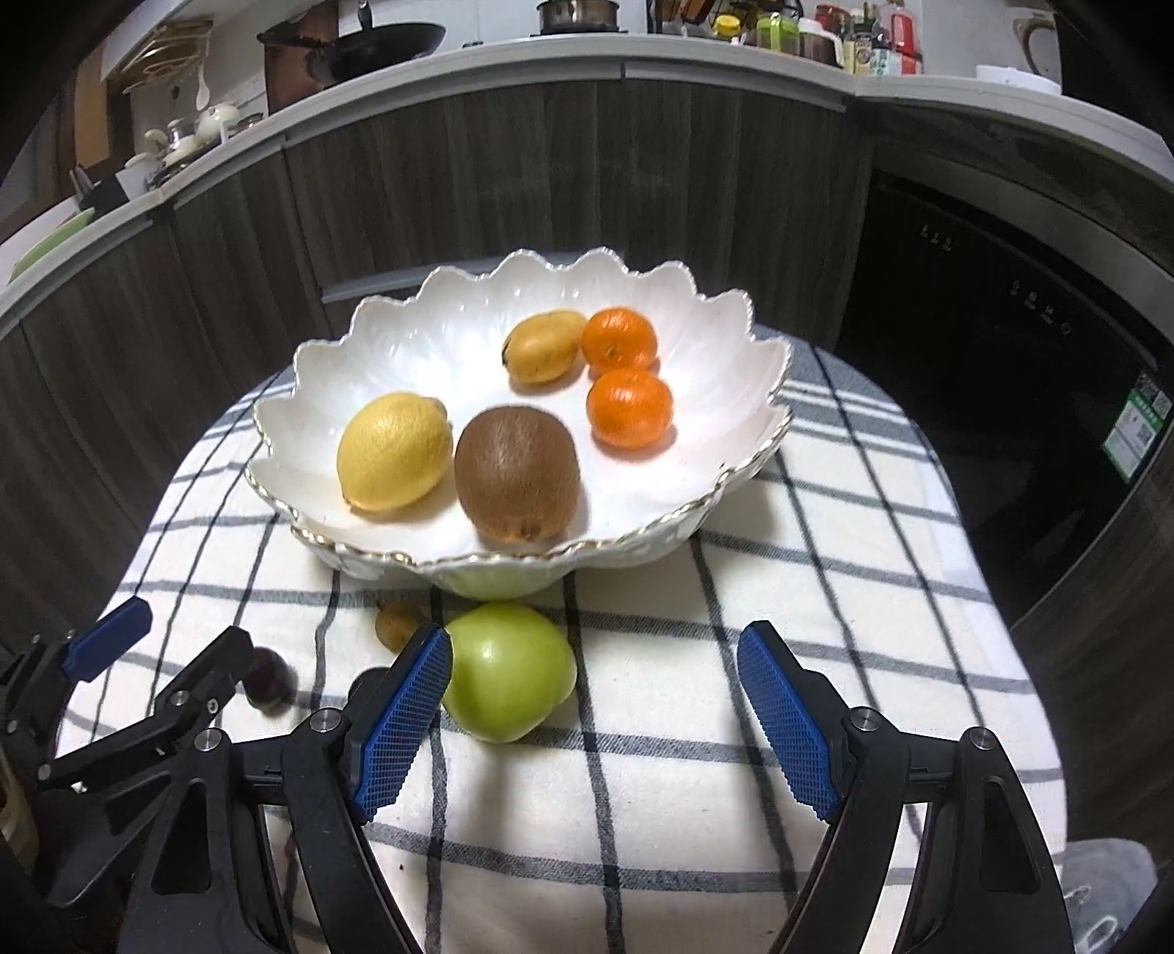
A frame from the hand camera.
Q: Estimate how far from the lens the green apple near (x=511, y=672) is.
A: It's 12.9 centimetres away.
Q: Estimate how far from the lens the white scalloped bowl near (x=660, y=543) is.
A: It's 14.4 centimetres away.
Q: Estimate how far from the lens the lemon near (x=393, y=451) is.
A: It's 18.7 centimetres away.
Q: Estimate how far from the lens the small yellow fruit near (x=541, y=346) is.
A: It's 26.5 centimetres away.
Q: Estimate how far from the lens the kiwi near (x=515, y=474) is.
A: It's 17.5 centimetres away.
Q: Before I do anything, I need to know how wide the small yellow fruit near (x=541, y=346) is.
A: 4.6 centimetres or so.
